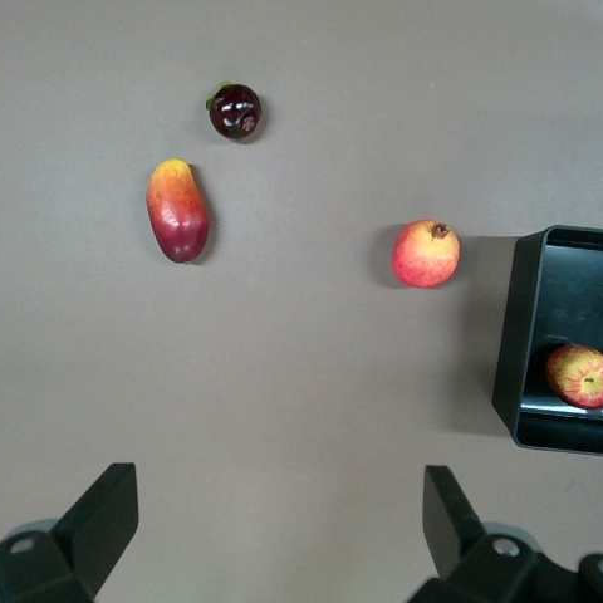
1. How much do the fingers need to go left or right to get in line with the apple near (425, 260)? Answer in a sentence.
Measured left/right from the fingertips, the apple near (425, 260) sits 0.136m right.
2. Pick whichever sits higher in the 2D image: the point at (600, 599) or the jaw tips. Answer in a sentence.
In the 2D image, the jaw tips appear higher than the point at (600, 599).
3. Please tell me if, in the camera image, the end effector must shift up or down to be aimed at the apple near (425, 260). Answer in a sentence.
In this camera frame, the fingers aim at the apple near (425, 260) once they move up.
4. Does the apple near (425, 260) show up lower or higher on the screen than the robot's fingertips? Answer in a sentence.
In the picture, the apple near (425, 260) appears higher than the robot's fingertips.
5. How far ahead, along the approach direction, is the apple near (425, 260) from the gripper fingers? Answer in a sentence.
Ignoring sideways offset, the apple near (425, 260) is ahead of the fingertips along the approach axis by 0.383m.
